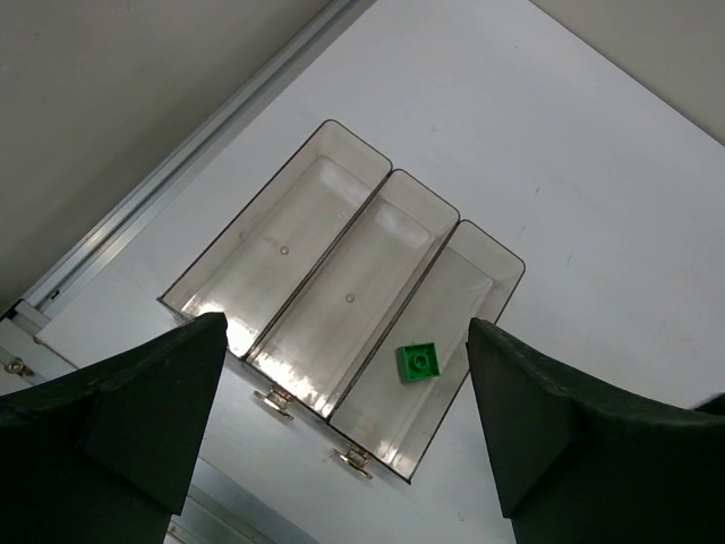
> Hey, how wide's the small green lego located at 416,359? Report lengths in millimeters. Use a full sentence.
The small green lego located at 416,359 is roughly 37 mm across.
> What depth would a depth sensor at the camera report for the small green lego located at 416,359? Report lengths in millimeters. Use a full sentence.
The picture puts the small green lego located at 416,359 at a depth of 419 mm.
